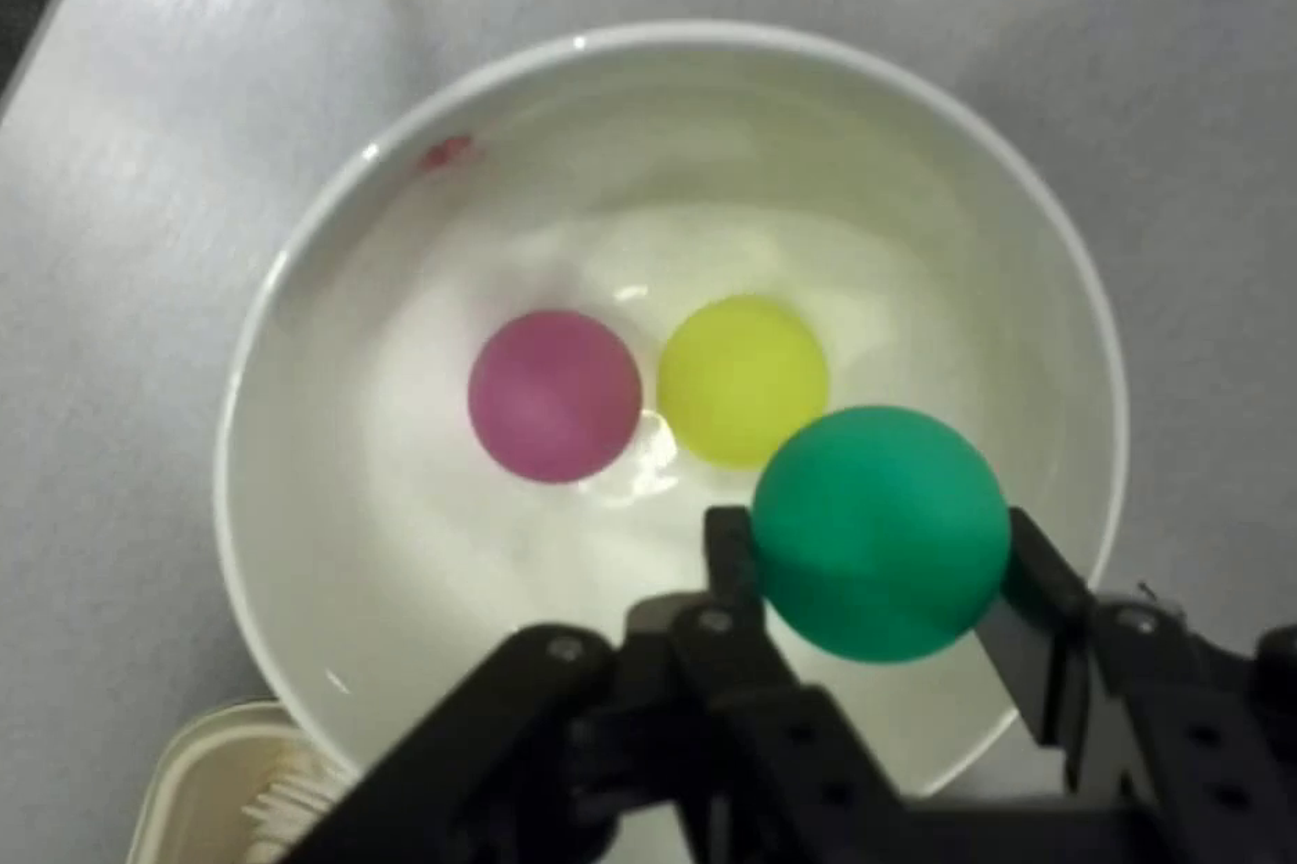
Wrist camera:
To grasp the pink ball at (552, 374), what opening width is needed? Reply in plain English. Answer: Probably around 0.037 metres.
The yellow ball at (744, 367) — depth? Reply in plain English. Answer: Depth: 0.227 metres.
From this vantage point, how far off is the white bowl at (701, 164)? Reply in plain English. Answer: Somewhere near 0.219 metres.
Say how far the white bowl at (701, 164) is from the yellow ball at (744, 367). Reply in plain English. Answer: ~0.045 metres
